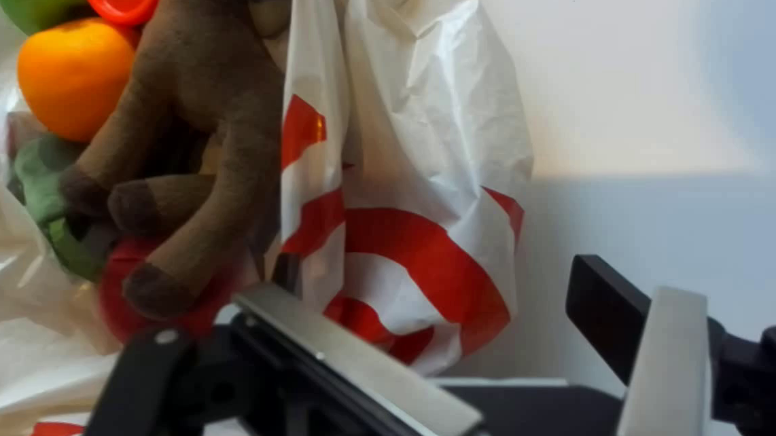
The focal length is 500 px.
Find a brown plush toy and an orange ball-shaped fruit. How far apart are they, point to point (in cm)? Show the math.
Brown plush toy: at (206, 79), depth ≈ 22.8 cm
Orange ball-shaped fruit: at (77, 56), depth ≈ 25.5 cm
Difference across the image ≈ 7.6 cm
Depth difference = 25.5 − 22.8 = 2.7 cm
Distance = √(difference across the image² + depth difference²) = √(7.6² + 2.7²) = 8.1 cm
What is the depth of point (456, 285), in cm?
18.2
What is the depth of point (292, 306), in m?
0.113
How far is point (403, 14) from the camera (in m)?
0.213
